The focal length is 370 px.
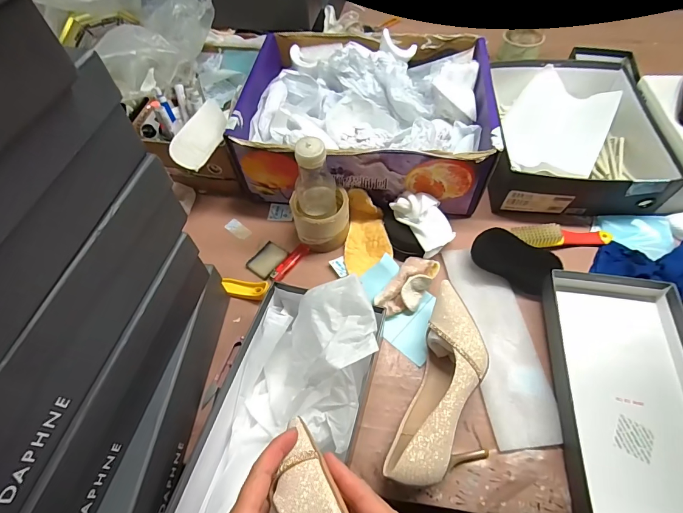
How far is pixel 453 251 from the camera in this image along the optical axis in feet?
1.96

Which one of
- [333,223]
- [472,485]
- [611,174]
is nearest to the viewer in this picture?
[472,485]

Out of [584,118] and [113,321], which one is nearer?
[113,321]

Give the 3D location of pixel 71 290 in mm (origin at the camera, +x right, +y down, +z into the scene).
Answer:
(-210, 26, 291)

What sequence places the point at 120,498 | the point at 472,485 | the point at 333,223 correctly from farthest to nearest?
1. the point at 333,223
2. the point at 472,485
3. the point at 120,498

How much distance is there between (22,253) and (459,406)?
422 mm

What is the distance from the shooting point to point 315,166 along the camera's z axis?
49.0 cm

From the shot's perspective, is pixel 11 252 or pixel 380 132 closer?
pixel 11 252

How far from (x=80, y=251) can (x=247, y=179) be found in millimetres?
366

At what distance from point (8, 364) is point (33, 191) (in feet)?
0.39

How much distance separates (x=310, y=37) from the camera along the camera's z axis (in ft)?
2.33

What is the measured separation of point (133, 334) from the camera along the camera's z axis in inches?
14.20

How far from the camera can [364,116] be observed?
0.64 meters

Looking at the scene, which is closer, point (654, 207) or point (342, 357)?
point (342, 357)

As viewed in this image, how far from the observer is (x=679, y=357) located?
1.573 ft

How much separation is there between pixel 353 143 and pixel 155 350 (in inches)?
16.13

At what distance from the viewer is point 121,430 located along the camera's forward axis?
375 mm

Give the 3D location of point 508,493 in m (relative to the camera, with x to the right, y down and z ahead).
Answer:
(0.191, 0.271, 0.426)

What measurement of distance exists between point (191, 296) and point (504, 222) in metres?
0.50

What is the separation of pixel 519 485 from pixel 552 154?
0.52 meters

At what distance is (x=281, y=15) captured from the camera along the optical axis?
0.78 meters

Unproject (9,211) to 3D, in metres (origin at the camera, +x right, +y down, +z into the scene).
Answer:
(-0.202, -0.027, 0.227)

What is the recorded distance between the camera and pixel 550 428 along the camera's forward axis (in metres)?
0.45
